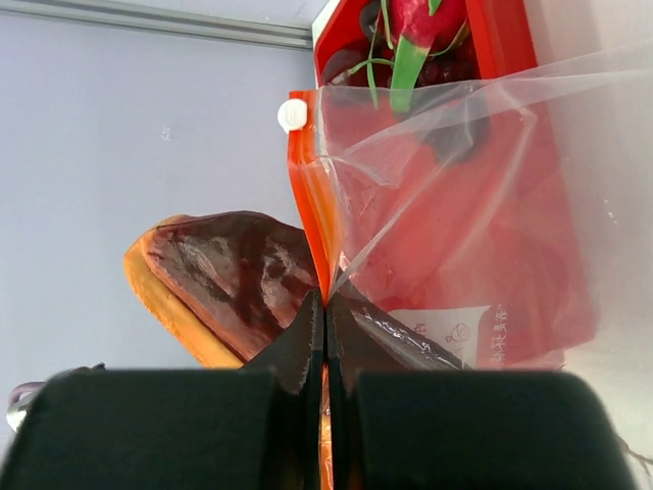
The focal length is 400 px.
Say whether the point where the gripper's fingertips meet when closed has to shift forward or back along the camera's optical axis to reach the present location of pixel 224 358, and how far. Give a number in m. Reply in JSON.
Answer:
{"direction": "forward", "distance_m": 0.022}

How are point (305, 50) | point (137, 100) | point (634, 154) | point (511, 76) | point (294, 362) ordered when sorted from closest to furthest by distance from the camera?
1. point (294, 362)
2. point (634, 154)
3. point (511, 76)
4. point (137, 100)
5. point (305, 50)

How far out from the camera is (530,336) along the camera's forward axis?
31.5 cm

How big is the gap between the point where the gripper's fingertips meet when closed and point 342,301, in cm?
1.6

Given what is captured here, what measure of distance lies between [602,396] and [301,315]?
307 mm

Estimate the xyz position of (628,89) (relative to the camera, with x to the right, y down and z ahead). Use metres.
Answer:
(0.206, -0.111, 0.274)

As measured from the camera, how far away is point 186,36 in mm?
712

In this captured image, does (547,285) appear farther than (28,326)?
No

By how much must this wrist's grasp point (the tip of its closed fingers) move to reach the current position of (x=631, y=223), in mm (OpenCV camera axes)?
(215, -38, 131)

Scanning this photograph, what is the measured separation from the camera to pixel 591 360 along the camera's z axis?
0.31 meters

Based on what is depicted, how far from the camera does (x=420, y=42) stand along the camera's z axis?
360 millimetres

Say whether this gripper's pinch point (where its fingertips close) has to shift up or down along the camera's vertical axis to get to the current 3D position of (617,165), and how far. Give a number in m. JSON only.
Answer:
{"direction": "up", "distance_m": 0.080}

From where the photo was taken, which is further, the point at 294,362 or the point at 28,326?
the point at 28,326

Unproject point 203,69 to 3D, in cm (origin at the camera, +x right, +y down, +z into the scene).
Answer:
(-23.2, -32.8, 72.5)

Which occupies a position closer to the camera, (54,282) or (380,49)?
(380,49)

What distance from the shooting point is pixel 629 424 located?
0.960ft

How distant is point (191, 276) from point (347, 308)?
81mm

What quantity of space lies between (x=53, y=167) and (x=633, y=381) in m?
0.78

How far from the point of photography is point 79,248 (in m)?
0.65

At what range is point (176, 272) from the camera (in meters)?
0.17

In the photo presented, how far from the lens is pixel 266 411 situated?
0.03 metres

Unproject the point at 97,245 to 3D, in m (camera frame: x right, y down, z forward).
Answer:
(-0.387, -0.006, 0.658)

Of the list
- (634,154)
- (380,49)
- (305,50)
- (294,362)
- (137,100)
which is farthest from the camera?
(305,50)

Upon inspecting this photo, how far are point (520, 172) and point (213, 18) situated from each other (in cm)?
63.6

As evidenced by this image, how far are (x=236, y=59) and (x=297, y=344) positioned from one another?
77.6 centimetres

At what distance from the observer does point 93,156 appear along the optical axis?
0.65 meters

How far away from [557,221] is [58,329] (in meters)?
0.71
